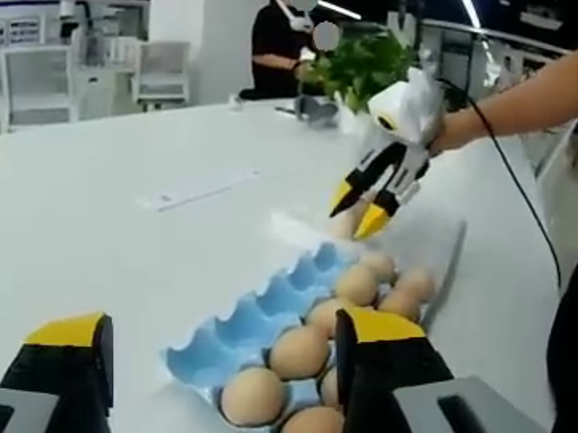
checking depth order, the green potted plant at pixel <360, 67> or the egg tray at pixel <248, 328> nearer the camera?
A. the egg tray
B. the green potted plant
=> A. the egg tray
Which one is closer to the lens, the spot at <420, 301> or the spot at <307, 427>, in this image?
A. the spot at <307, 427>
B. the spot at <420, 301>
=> A. the spot at <307, 427>
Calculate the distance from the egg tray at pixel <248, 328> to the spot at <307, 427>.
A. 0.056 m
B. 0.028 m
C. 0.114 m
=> C. 0.114 m
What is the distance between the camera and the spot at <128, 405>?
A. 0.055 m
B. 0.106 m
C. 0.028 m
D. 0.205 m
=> D. 0.205 m
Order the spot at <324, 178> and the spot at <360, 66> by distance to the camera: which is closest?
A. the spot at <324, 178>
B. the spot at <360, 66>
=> A. the spot at <324, 178>
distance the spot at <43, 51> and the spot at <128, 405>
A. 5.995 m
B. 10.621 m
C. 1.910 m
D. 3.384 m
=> C. 1.910 m
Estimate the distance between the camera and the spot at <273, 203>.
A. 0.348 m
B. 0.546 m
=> B. 0.546 m
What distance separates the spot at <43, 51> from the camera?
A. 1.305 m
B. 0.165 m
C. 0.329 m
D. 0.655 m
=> A. 1.305 m
